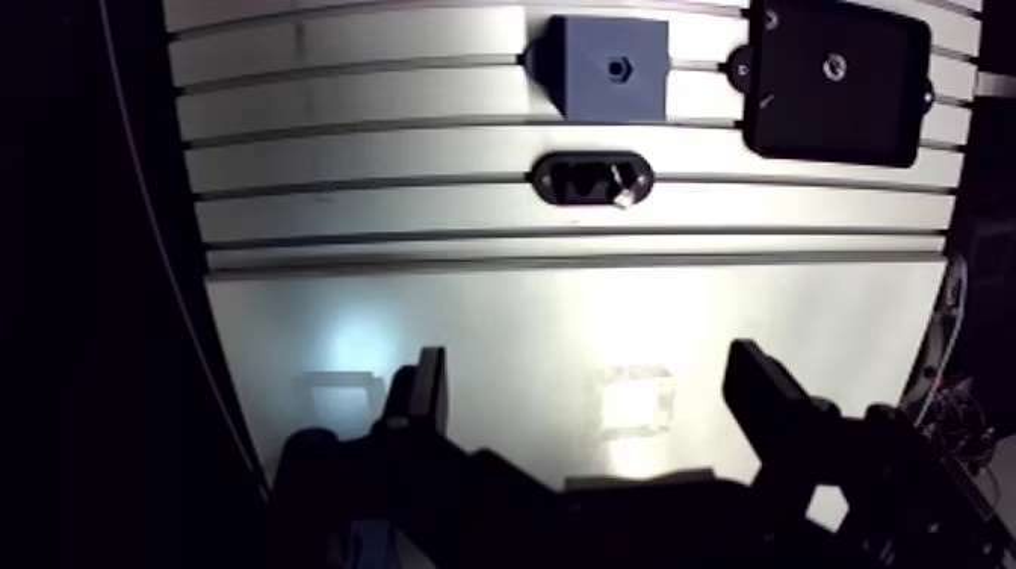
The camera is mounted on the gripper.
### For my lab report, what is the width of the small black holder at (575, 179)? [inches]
That'd be about 1.8in.

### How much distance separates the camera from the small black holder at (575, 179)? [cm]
Somewhere near 47.5cm.

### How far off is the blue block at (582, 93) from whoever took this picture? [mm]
The depth is 384mm.

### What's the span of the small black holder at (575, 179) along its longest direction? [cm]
Probably 10.9cm.

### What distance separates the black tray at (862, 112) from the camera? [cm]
Roughly 44.8cm.

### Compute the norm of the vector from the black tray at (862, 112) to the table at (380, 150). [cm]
roughly 45.0cm

